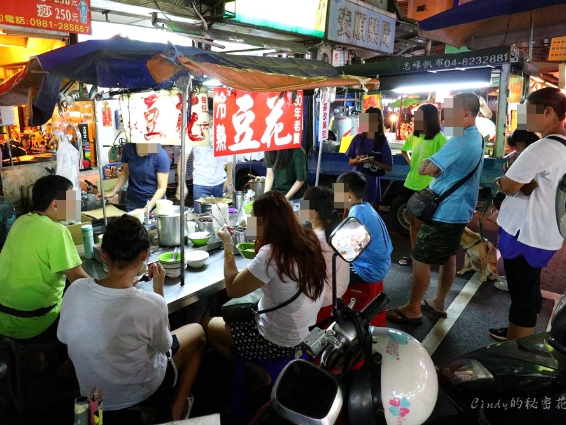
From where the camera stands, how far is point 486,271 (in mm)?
5864

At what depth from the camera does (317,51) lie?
8.88 meters

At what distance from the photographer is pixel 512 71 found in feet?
21.5

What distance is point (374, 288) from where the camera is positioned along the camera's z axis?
3.63 meters

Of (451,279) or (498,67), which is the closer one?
(451,279)

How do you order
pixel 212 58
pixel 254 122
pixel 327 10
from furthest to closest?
pixel 327 10 → pixel 254 122 → pixel 212 58

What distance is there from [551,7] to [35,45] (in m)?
9.51

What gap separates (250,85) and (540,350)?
271cm

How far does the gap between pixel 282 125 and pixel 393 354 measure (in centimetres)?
331

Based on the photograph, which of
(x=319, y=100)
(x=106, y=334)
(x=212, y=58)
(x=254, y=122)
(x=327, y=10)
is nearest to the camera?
(x=106, y=334)

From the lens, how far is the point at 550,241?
10.7 feet

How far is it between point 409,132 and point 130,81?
30.1 ft

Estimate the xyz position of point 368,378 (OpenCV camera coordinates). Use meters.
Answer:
(0.36, 0.69, 1.69)

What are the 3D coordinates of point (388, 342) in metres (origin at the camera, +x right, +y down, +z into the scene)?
(0.47, 0.57, 1.79)

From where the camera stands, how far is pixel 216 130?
3.71 meters

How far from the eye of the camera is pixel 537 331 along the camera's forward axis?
4399 mm

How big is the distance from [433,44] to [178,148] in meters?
12.0

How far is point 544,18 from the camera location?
18.2 ft

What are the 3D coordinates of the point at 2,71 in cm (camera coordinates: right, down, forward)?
(-699, -353, 996)

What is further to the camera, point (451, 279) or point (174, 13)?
point (174, 13)

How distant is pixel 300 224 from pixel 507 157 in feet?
17.2

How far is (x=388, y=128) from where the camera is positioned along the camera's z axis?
39.9ft

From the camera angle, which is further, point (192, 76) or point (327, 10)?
point (327, 10)
